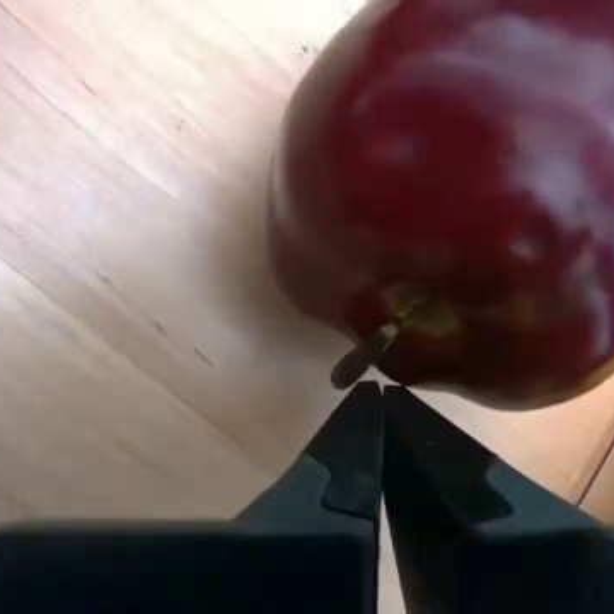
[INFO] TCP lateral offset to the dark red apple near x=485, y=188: right: 1 centimeter
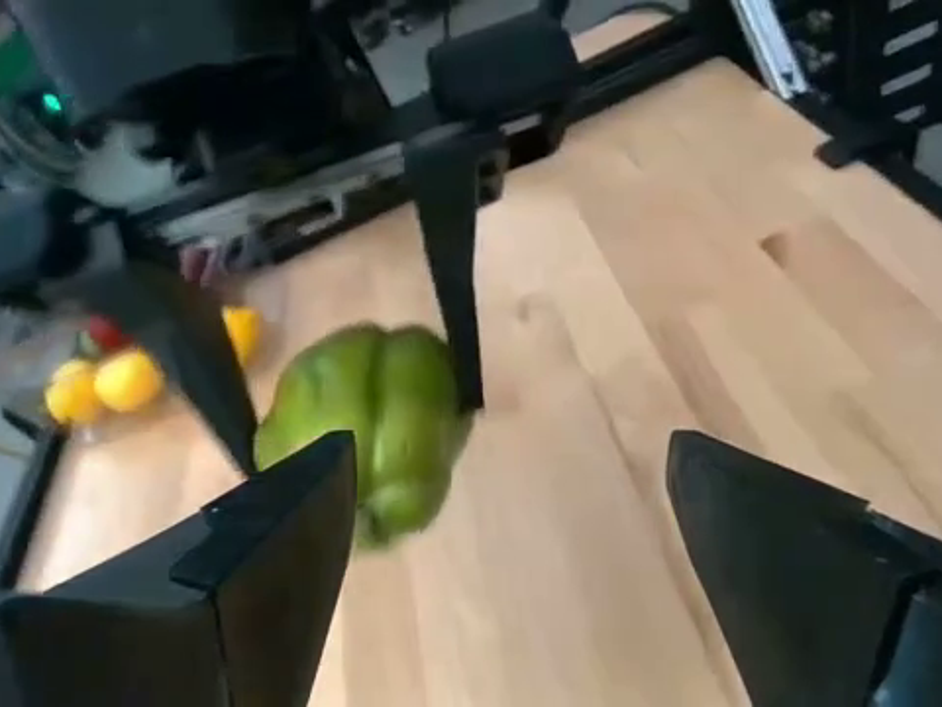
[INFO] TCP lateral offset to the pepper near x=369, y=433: left: 3 centimeters
